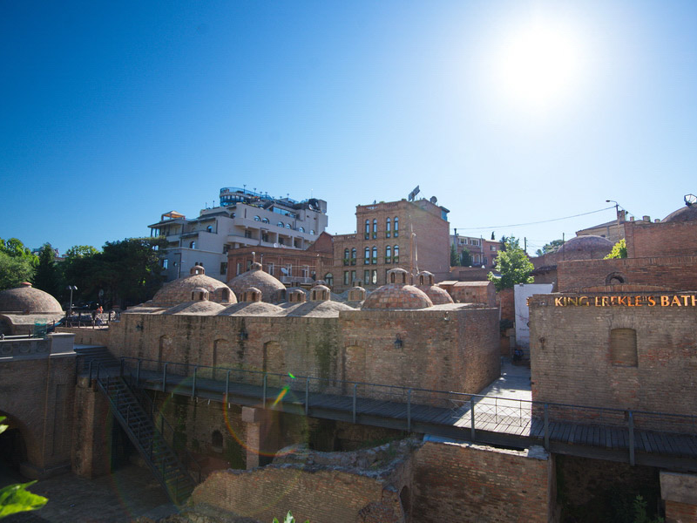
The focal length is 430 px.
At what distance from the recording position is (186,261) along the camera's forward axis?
51598mm

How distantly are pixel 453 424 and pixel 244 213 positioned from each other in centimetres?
4926

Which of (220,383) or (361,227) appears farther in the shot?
(361,227)

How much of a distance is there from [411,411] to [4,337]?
18.5 meters

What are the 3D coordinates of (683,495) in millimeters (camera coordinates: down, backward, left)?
(5535, -10196, -7922)

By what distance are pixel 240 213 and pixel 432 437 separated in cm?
4930

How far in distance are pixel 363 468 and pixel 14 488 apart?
33.5 feet

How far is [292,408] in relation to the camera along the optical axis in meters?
16.4

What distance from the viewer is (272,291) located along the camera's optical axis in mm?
33260

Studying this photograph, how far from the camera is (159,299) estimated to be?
99.2 ft

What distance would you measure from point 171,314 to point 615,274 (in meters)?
22.3

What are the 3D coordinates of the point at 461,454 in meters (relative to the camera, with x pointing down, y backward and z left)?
(5.35, -11.95, -3.12)

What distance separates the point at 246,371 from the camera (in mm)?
19930

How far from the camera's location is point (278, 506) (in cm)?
1256

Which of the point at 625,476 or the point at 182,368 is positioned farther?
the point at 182,368

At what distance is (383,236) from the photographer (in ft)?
148

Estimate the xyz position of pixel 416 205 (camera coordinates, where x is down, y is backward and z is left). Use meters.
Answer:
(-5.97, -45.89, -7.26)

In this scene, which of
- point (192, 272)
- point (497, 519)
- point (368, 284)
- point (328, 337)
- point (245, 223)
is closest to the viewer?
point (497, 519)

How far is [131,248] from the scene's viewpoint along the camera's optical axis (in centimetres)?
4798

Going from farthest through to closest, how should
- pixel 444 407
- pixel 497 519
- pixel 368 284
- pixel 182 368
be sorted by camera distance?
pixel 368 284 > pixel 182 368 > pixel 444 407 > pixel 497 519

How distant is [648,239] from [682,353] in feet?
41.1

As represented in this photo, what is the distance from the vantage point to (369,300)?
743 inches

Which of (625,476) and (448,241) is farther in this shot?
(448,241)
